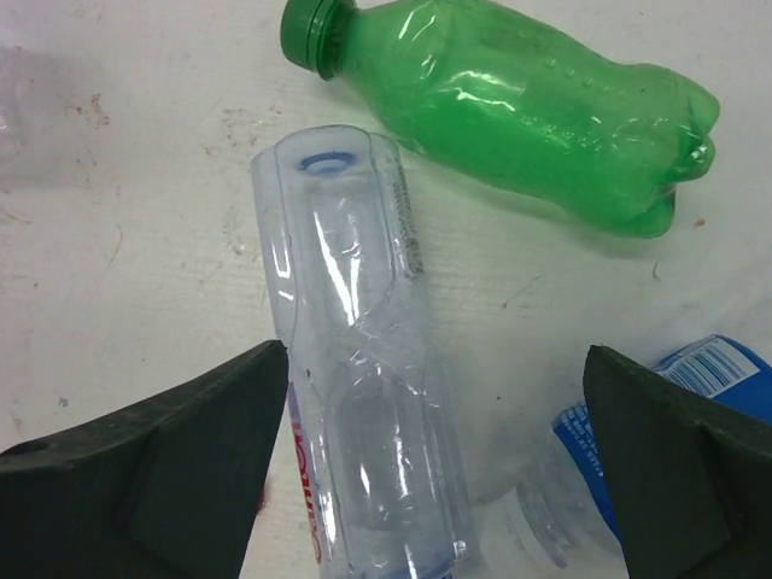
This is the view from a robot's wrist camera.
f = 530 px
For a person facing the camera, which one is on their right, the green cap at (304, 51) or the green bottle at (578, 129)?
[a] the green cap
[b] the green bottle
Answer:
a
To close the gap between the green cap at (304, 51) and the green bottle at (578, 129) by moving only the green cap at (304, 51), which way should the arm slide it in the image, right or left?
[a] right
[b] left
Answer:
a
